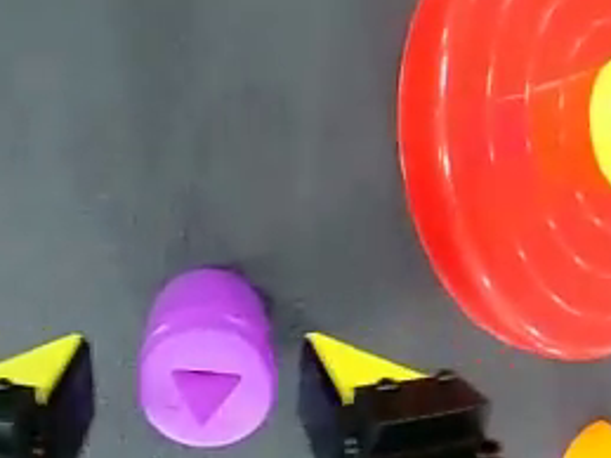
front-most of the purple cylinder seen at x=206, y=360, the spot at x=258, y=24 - The purple cylinder seen at x=206, y=360
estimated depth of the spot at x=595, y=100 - 137 millimetres
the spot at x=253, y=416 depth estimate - 101 millimetres
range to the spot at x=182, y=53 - 139 millimetres
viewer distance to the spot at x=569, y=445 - 184 millimetres
